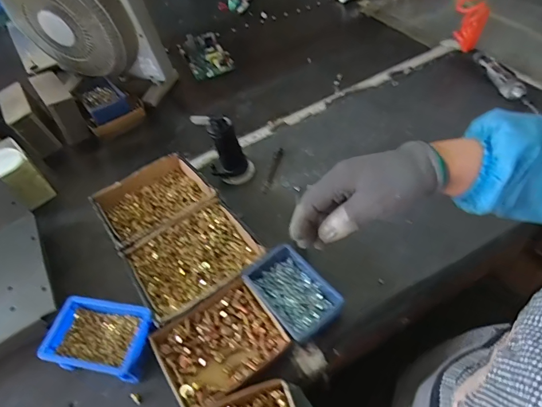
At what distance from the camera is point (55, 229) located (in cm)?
80.4

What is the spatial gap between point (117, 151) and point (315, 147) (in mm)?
515

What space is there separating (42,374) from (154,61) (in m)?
0.797

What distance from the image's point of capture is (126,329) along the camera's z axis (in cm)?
59.6

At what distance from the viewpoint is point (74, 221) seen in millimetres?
817

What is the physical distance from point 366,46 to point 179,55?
642 mm

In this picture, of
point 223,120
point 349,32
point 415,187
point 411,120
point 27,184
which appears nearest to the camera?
point 415,187

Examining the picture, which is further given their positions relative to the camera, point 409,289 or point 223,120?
point 223,120

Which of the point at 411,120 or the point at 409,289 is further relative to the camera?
the point at 411,120

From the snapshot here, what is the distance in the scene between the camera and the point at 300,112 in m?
0.994

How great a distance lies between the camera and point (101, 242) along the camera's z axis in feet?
2.559

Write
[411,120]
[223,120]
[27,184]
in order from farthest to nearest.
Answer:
[411,120] → [27,184] → [223,120]

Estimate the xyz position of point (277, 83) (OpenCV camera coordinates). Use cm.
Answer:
(1.8, -33.3, 105.9)

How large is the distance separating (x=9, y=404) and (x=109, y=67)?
31.69 inches

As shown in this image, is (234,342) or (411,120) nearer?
(234,342)

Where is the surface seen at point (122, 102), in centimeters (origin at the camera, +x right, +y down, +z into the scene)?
(-39.3, -26.8, 101.1)

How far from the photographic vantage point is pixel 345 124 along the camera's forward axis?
919mm

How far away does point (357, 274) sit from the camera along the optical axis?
628mm

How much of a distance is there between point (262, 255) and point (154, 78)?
2.394 feet

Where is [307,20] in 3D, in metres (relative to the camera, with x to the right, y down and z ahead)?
(0.143, -0.717, 1.498)

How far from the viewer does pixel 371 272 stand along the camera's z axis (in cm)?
63.5

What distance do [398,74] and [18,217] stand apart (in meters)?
1.001

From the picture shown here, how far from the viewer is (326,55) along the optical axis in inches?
55.06
